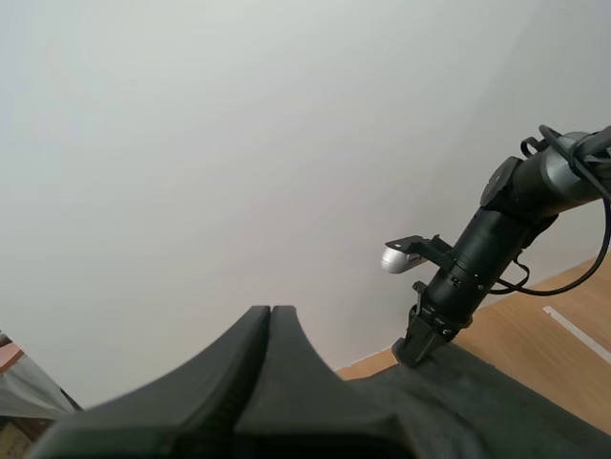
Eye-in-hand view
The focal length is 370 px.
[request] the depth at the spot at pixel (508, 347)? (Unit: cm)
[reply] The camera is 54.6 centimetres from the spot at pixel (508, 347).
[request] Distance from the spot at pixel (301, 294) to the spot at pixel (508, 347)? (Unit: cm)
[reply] Close to 32.2 centimetres.
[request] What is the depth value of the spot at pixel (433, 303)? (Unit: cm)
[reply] I'd say 40.8 centimetres.
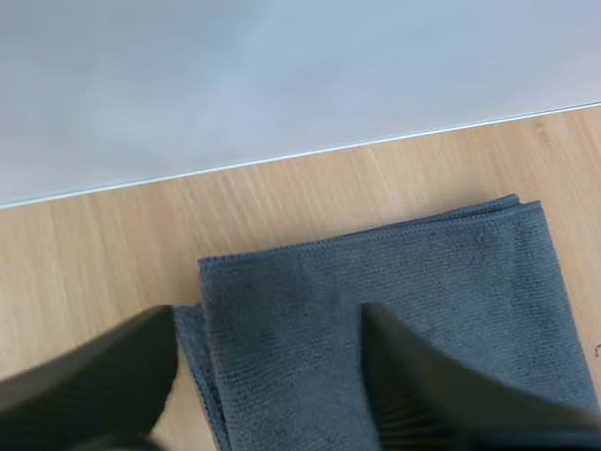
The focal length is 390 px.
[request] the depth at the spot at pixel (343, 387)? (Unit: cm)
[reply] The camera is 16.6 centimetres from the spot at pixel (343, 387).
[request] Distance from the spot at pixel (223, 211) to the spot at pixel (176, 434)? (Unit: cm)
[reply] Close to 8.9 centimetres.
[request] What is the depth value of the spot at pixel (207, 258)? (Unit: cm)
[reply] I'd say 15.9 centimetres.
